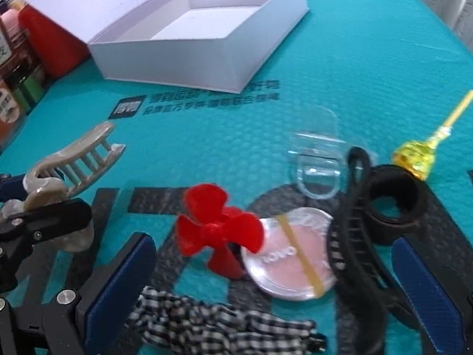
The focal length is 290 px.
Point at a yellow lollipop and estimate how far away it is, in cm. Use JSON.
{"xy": [413, 155], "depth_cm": 16.1}
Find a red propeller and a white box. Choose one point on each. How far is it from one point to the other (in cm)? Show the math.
Red propeller: pixel (219, 224), depth ~ 13.5 cm
White box: pixel (146, 24), depth ~ 38.0 cm
Offset in the image plane ~ 28.3 cm
Depth offset = 38.0 - 13.5 = 24.5 cm
Distance = sqrt(offset in the image plane**2 + depth offset**2) = sqrt(28.3**2 + 24.5**2) = 37.4 cm
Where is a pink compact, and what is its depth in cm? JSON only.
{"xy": [289, 275], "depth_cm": 13.5}
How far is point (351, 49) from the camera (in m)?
0.295
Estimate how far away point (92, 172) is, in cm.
16.9
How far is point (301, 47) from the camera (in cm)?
31.1
